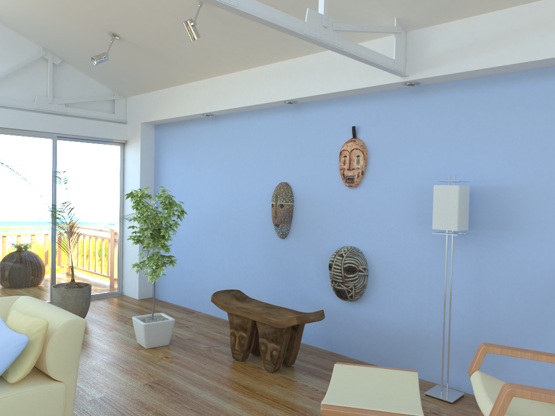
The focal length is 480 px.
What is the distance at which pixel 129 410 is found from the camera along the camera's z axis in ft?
9.78

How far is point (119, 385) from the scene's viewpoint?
3.36m

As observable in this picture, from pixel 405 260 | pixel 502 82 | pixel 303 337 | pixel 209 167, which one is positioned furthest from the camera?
pixel 209 167

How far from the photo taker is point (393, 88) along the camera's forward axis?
12.2ft

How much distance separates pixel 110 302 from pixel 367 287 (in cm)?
338

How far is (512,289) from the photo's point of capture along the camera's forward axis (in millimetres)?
3160

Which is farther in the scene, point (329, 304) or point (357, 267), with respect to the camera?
point (329, 304)

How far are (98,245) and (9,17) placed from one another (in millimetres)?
2716

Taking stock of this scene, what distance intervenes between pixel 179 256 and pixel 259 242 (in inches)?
54.4

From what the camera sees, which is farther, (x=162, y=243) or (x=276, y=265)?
(x=276, y=265)

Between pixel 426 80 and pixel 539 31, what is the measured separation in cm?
78

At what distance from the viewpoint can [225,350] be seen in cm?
415

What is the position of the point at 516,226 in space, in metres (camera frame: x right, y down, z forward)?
(1.56, 0.12, 3.14)

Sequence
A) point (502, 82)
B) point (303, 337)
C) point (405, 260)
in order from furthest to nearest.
point (303, 337) > point (405, 260) > point (502, 82)

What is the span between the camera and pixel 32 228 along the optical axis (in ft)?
17.8

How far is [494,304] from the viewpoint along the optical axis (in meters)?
3.24

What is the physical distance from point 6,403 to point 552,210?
3263 millimetres

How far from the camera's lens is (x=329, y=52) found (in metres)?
3.93

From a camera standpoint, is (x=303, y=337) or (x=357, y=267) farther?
(x=303, y=337)

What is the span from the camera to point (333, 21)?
283 cm

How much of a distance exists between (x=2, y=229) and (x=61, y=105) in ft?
5.04

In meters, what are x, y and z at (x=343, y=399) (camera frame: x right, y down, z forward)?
(0.31, 0.90, 2.27)

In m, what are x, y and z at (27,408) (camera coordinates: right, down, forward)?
(-1.28, 1.02, 2.45)
